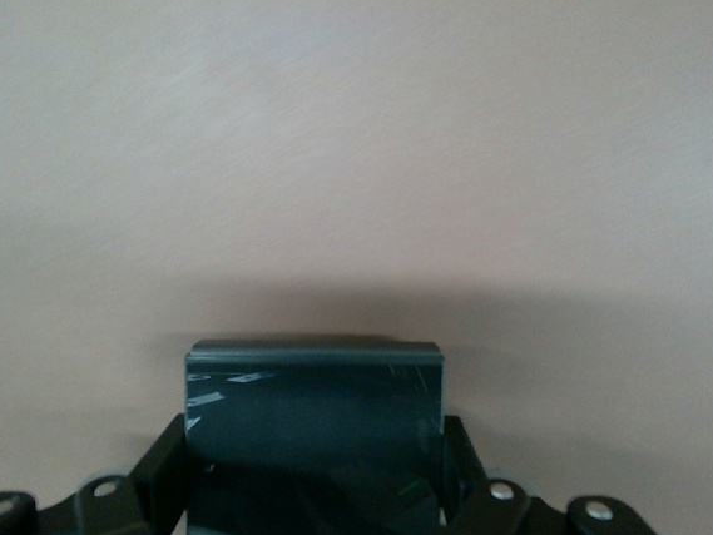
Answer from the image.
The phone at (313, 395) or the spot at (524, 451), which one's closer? The phone at (313, 395).
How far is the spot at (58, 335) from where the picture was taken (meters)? 0.160 m.
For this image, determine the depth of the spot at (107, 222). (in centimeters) 15.7 cm.
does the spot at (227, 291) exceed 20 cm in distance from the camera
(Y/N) N.
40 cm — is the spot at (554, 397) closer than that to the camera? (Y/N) Y.
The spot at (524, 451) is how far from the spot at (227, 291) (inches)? 4.6 in.
